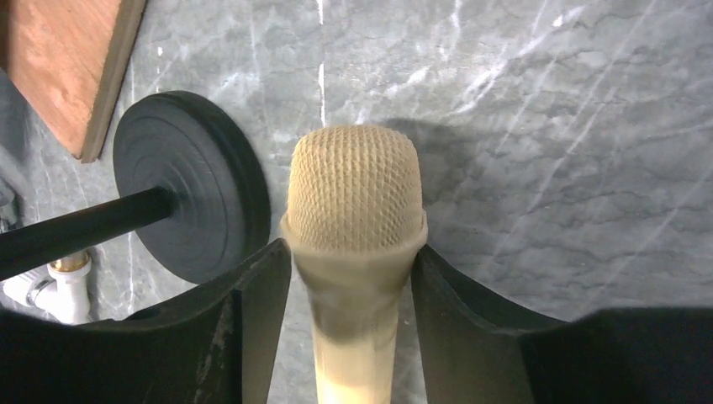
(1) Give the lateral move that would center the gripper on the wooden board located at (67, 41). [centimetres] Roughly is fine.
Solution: left 16 cm
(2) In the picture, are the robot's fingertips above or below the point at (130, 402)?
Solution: above
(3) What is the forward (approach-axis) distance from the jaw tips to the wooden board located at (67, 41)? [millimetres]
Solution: about 116 mm
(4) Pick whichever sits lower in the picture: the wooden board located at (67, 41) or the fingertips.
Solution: the fingertips
